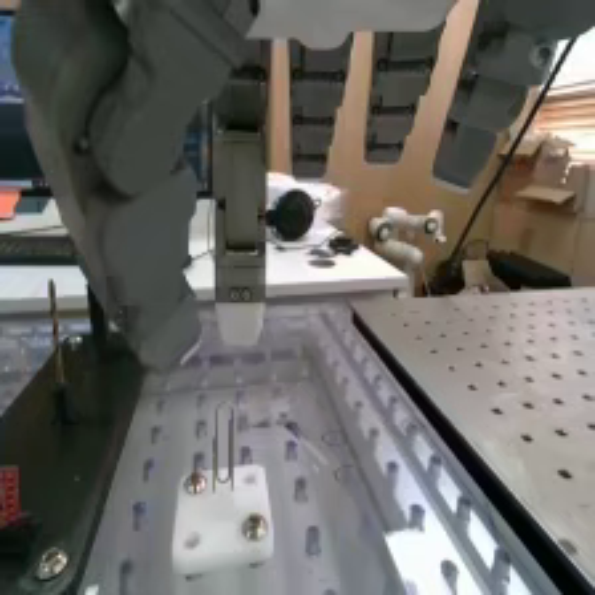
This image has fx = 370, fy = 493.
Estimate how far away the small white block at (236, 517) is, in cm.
14.8
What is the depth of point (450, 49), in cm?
262.3
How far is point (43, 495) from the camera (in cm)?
15.6
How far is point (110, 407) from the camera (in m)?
0.210
